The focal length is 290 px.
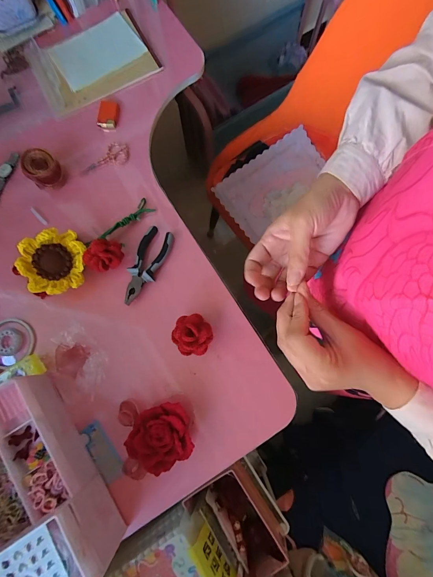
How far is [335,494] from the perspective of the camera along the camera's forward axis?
73.6 cm

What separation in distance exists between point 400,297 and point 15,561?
512mm

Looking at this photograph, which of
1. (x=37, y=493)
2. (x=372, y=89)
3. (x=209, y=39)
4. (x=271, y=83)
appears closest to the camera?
(x=372, y=89)

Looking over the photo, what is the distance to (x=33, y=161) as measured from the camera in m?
0.558

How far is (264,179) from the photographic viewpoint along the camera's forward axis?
0.927 metres

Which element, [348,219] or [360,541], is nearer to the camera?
[348,219]

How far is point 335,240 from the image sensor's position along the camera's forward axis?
300mm

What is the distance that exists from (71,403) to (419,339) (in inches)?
19.62

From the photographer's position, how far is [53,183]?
57.3 cm

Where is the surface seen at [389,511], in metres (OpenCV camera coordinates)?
(0.426, 0.550, 0.712)

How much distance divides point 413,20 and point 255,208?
1.813 ft

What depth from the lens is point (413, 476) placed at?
710mm

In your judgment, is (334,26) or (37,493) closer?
(37,493)

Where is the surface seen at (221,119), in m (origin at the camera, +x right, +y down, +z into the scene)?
(0.018, -0.665, 1.136)

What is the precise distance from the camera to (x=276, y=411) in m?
0.493

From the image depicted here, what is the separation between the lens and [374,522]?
702mm

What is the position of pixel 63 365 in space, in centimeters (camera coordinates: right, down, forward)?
(-26.7, 13.5, 50.4)

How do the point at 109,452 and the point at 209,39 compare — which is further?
the point at 209,39

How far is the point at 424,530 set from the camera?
0.692m

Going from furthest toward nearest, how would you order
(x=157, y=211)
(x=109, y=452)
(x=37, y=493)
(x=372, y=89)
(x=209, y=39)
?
(x=209, y=39)
(x=157, y=211)
(x=109, y=452)
(x=37, y=493)
(x=372, y=89)

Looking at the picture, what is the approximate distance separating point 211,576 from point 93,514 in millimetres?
230

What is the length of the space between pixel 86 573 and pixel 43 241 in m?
0.469

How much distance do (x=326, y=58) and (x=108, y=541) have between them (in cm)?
109.4
